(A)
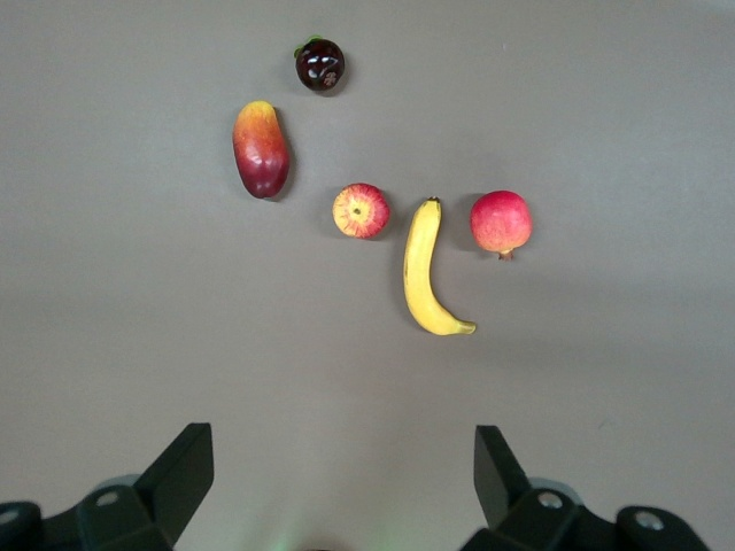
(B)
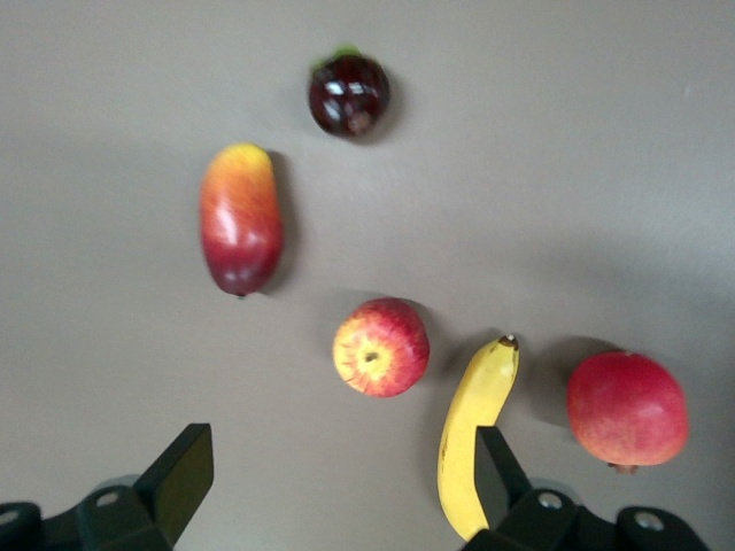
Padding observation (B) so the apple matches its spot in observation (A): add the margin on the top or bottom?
bottom

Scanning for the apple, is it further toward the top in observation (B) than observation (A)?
no

